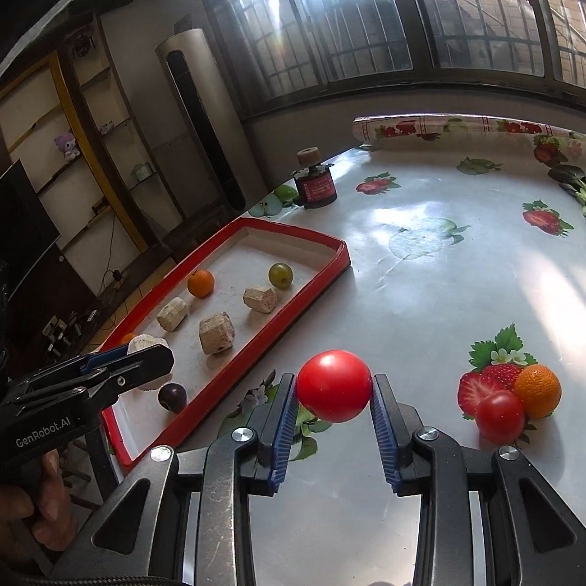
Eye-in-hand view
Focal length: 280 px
Considering the location of the red-rimmed white tray at [240, 253], what displacement along the camera's left/right, up/down and forward/back would the red tomato at [333, 385] need to reach it? I need it in millimetres. Use signs: + is right and up and forward.
-127, 109, 260
Taking the beige chunk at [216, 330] as the reference point, is the red tomato at [333, 385] to the right or to the left in the picture?
right
The red-rimmed white tray at [240, 253] is where the beige chunk needs to go. Does it have to move closer to the camera or farther from the camera?
farther
Work out the camera-relative left/right, up/down and forward/back move that takes the green fruit at [281, 273] to the spot where the beige chunk at [216, 330] is. I need it in millimetres. Positive means right and up and forward.
-52, -55, -43
Does the width of the red tomato at [333, 385] exceed 20 millimetres? (yes/no)
yes
